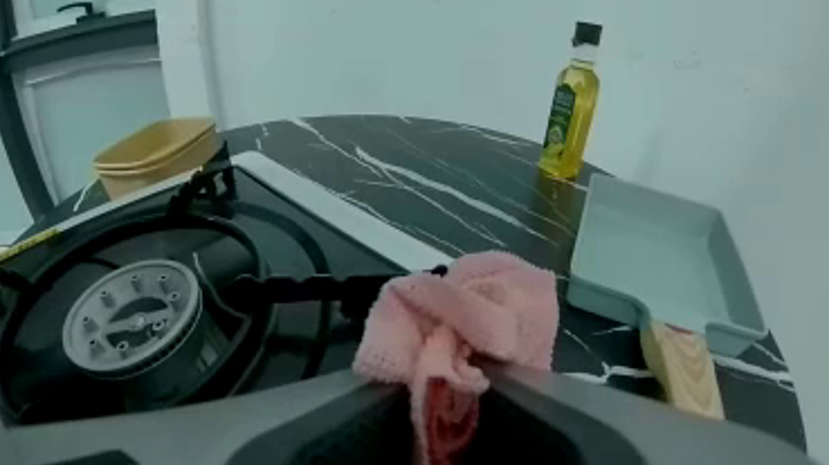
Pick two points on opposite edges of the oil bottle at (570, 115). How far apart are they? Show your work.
True size ≈ 20.6 cm
Edge pixels: (556, 175), (592, 24)
Size in the image = √((592 - 556)² + (175 - 24)²) = 155 px
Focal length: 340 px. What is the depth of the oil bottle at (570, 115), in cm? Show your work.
Depth = focal length · true size / size in the image = 340 · 20.6 / 155 = 45.2 cm
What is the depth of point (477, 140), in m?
0.57
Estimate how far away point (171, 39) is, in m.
0.61
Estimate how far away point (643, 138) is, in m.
0.67
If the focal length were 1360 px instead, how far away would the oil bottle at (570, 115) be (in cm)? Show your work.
Depth = focal length · true size / size in the image = 1360 · 20.6 / 155 = 180.7 cm
